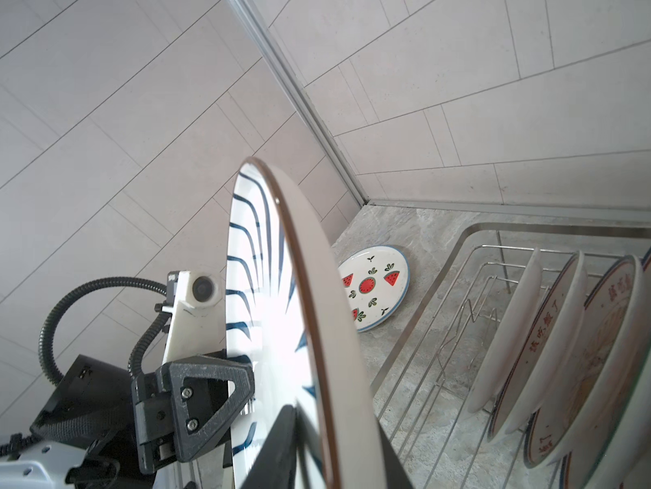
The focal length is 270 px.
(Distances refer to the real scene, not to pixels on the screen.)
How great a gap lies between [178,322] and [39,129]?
21.72 inches

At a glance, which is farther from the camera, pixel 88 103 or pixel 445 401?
pixel 88 103

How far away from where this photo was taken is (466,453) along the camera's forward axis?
30.4cm

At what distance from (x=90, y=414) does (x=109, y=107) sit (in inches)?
21.82

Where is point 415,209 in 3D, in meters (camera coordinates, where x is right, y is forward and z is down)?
(0.214, 0.662, -0.074)

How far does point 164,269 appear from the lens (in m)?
0.629

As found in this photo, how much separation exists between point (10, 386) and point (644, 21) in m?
1.070

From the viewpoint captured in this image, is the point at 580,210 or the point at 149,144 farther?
the point at 149,144

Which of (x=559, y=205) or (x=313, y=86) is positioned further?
(x=313, y=86)

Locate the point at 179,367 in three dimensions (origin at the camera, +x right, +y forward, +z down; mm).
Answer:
(-105, 191, 83)

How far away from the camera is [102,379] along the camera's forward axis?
22.9 cm

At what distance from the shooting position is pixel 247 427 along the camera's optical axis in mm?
189

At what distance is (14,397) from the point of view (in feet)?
1.692

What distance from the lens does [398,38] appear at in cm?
46.5

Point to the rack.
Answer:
(472, 236)

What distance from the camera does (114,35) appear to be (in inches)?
21.21

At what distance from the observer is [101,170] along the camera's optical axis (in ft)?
1.804

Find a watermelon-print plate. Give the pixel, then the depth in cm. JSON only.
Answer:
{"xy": [375, 287], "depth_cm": 54.7}

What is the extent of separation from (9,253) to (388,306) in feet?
2.313
